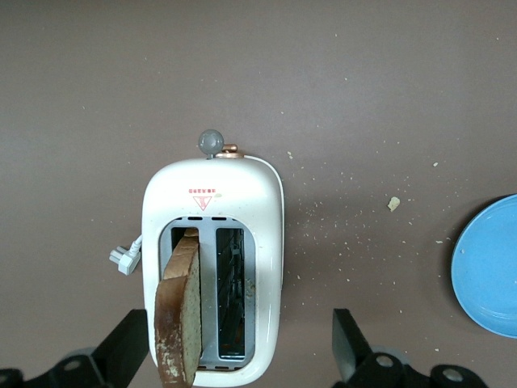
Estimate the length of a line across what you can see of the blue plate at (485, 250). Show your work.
Physical size ≈ 16.1 cm
Edge pixels: (484, 209), (484, 327)
Apparent size = 327 − 209 = 118 px
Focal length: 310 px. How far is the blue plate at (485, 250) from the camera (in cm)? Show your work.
Distance = focal length × physical size / apparent size = 310 × 16.1 / 118 = 42.3 cm
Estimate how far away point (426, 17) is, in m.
0.396
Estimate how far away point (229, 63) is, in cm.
41.8
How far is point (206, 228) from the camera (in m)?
0.286
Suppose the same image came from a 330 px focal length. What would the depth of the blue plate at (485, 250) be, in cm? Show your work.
Distance = focal length × physical size / apparent size = 330 × 16.1 / 118 = 45.0 cm
